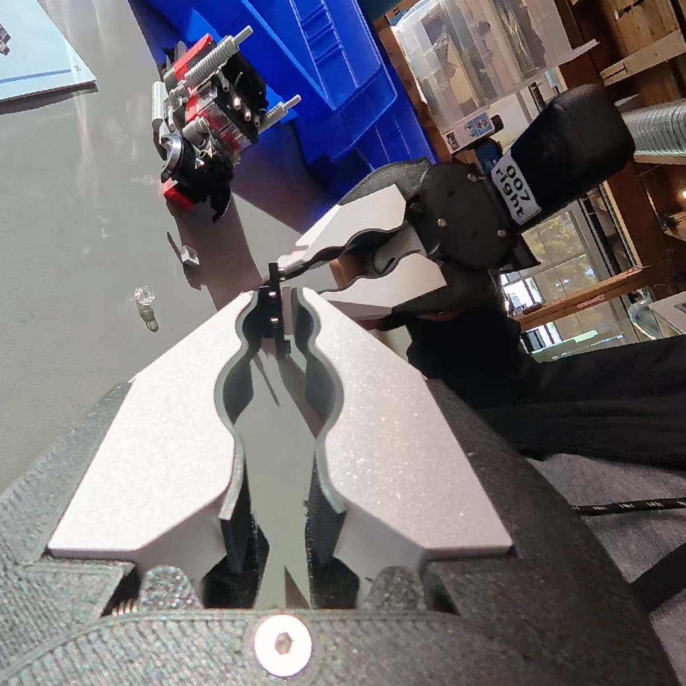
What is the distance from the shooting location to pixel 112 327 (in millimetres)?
153

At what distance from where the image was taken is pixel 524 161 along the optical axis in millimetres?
260

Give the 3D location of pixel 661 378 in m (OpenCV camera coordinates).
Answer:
(0.229, 0.025, 0.367)

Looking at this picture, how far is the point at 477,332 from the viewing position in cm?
40.4

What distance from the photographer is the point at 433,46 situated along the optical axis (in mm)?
1608

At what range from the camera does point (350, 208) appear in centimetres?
26.1

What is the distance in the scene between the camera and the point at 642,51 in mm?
5251

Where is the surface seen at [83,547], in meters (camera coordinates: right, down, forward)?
(-0.037, 0.029, 0.060)

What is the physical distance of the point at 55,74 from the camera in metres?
0.172

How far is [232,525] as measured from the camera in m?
0.071

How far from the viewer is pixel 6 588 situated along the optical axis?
54mm

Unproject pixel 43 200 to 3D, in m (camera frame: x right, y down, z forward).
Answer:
(-0.105, -0.050, 0.144)

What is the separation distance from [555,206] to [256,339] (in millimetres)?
205

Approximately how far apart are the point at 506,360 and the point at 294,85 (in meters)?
0.299
